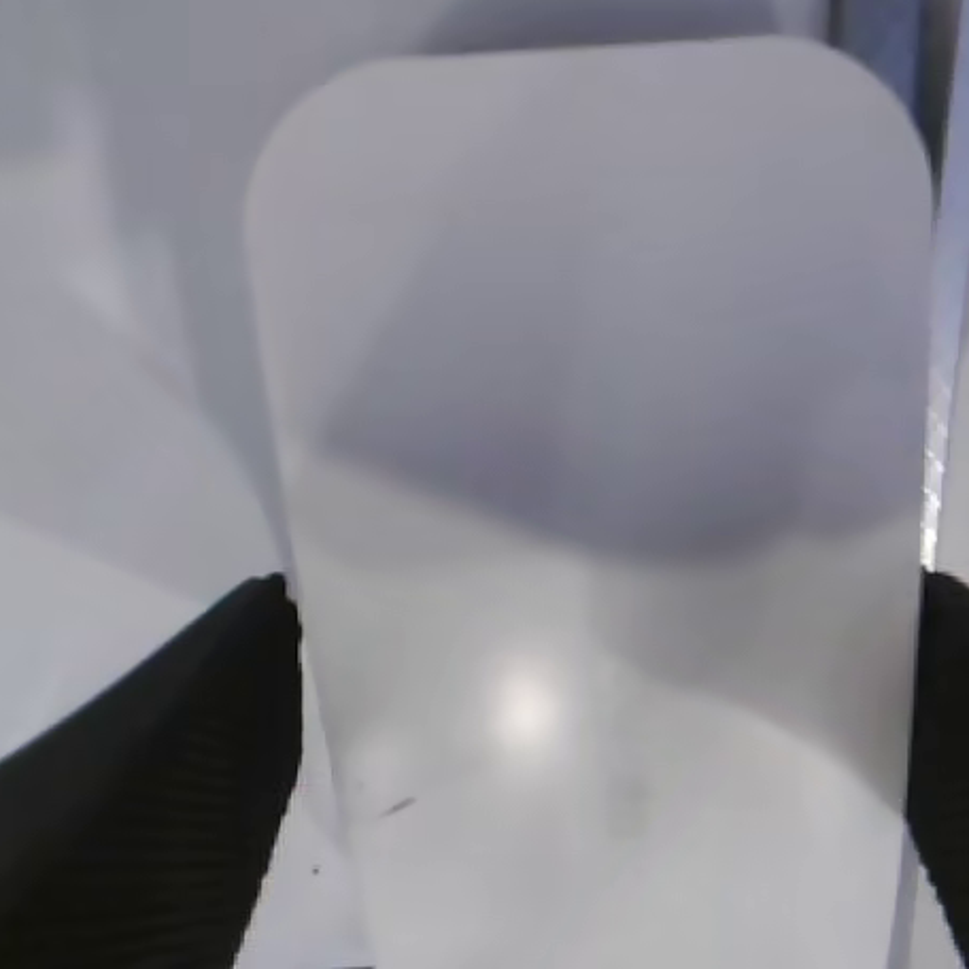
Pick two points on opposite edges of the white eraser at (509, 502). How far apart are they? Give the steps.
Physical span ≈ 6.0 cm
Edges: (285, 502), (919, 502)
Apparent span = 919 - 285 = 634 px
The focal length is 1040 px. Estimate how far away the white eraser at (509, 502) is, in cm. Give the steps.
Depth = focal length * physical span / apparent span = 1040 * 6.0 / 634 = 9.8 cm
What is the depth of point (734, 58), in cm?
8.9
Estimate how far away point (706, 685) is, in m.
0.11
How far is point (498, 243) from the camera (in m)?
0.09
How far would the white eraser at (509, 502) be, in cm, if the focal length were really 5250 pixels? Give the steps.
Depth = focal length * physical span / apparent span = 5250 * 6.0 / 634 = 49.7 cm
